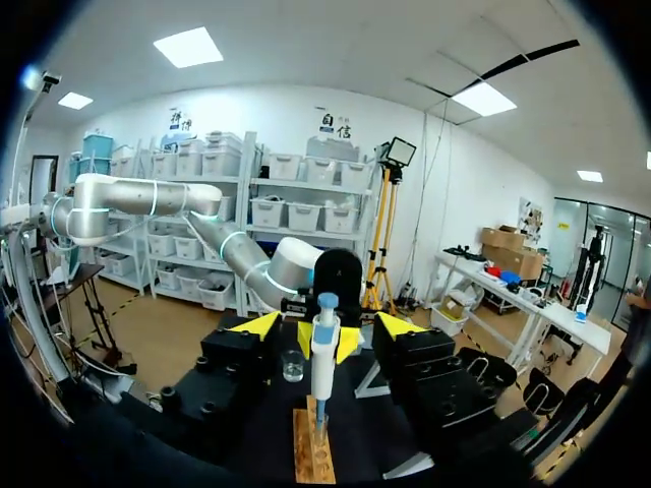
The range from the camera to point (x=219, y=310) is 195cm.
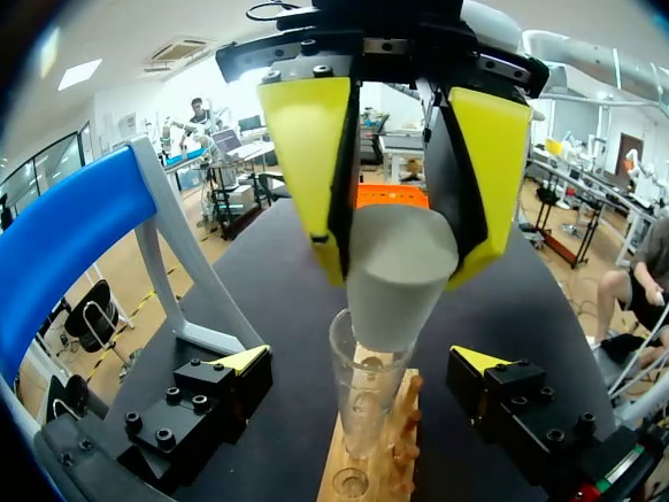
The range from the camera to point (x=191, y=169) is 395cm.
